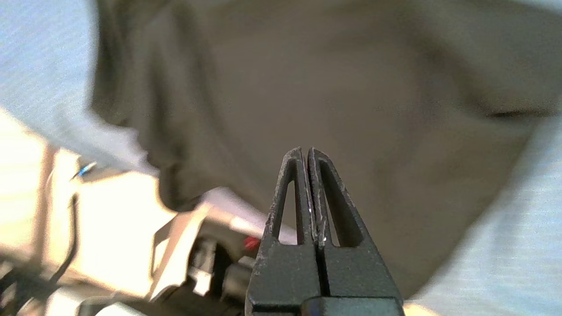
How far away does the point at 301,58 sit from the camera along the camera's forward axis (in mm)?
194

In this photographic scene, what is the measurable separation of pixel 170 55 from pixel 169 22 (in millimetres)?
26

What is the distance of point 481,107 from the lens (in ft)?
0.56

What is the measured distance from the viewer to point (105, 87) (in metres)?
0.26

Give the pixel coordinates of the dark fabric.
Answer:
(351, 78)

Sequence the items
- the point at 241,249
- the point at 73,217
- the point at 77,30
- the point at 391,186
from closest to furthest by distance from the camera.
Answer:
1. the point at 391,186
2. the point at 77,30
3. the point at 241,249
4. the point at 73,217

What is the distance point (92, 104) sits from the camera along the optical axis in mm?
261

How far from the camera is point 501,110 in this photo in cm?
16.7

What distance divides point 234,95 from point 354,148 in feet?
0.31

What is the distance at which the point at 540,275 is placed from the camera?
0.564 feet

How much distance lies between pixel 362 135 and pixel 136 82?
0.19m

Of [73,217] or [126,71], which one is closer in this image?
[126,71]

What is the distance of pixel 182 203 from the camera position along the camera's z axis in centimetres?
25.0

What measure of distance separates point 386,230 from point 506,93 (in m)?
0.11

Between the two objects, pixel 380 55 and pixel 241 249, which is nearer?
pixel 380 55

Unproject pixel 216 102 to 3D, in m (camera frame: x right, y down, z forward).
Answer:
(-0.048, -0.042, 0.209)

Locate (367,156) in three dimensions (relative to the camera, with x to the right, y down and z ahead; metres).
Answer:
(0.057, -0.002, 0.185)

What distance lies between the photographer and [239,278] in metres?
0.73
